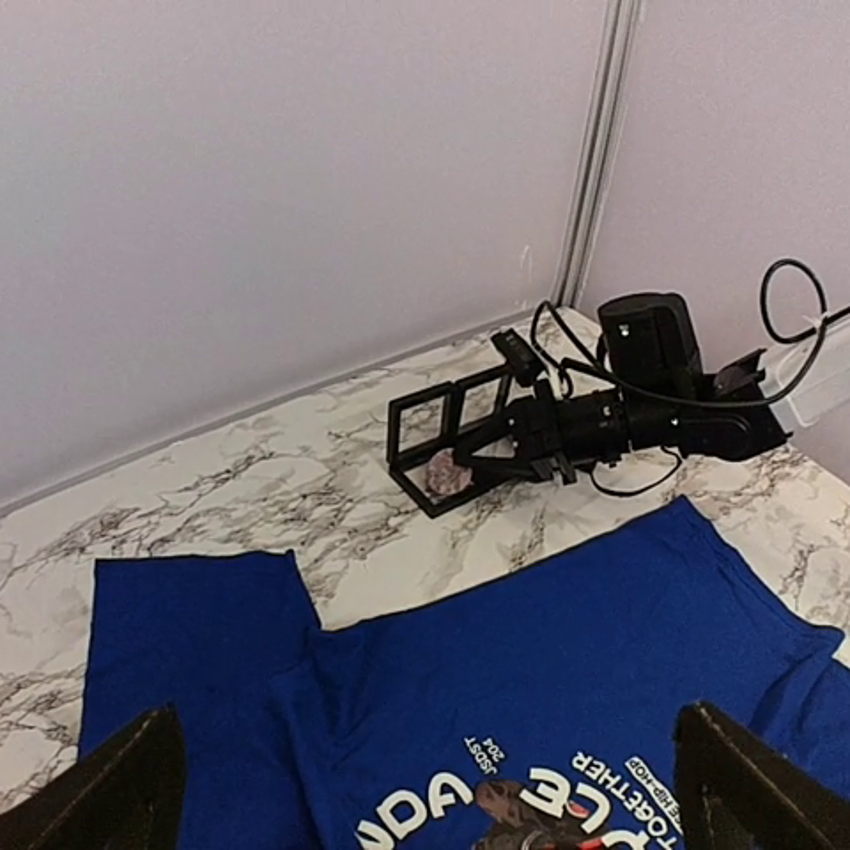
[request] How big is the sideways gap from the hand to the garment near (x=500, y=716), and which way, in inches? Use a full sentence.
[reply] Lining my fingers up with the garment near (x=500, y=716) takes a sideways move of 2 in right.
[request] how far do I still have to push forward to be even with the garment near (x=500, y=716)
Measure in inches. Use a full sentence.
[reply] Along where the gripper points, the separation between its tips and the garment near (x=500, y=716) is 8 in.
